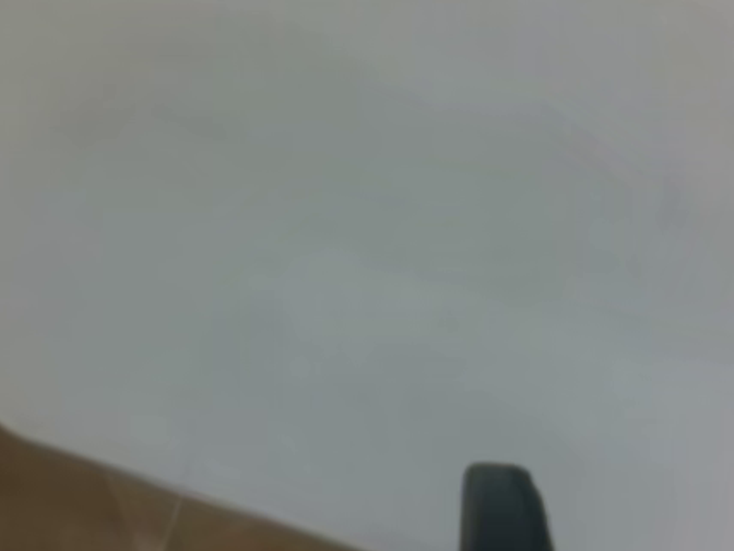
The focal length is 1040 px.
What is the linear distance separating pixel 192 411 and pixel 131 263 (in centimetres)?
6.7

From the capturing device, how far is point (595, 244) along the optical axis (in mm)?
446

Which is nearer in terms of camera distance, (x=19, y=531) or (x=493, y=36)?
(x=493, y=36)

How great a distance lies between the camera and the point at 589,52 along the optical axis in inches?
18.60

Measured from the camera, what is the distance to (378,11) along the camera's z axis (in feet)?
1.541

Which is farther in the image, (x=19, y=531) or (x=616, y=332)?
(x=19, y=531)

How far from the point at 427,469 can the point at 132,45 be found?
22.2 cm

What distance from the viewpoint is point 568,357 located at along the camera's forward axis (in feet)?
1.412

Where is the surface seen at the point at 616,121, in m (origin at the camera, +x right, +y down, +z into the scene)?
(0.108, -0.067, 0.464)

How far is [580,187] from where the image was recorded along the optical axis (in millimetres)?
453

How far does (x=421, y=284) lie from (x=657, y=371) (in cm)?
10.2

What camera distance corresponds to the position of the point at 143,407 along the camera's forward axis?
0.409 meters

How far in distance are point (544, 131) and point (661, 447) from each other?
0.464 feet

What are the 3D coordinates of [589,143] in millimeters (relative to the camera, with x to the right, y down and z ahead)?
(96, -57, 459)

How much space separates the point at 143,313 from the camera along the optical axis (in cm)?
42.0

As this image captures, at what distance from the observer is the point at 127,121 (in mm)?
444

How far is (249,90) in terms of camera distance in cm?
45.3

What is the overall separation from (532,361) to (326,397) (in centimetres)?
8.5

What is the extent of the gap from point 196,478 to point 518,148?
0.640 ft

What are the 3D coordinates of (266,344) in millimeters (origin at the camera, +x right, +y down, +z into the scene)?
(-41, 28, 421)

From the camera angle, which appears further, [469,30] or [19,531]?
[19,531]
